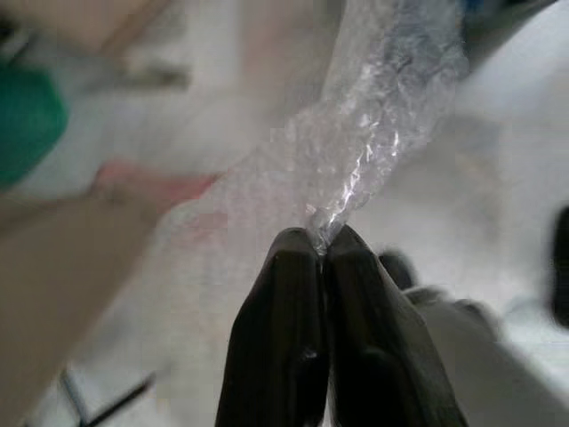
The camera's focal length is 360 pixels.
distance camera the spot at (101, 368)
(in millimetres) I'd say 880 mm.
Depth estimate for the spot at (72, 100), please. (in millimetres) Looks like 896 mm.
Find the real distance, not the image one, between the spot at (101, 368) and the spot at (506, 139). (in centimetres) I'd say 99.6 cm.
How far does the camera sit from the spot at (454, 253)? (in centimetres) I'd say 62.3 cm.
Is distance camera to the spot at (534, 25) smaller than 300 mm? No
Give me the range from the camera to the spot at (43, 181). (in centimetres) Somewhere near 91.7 cm.
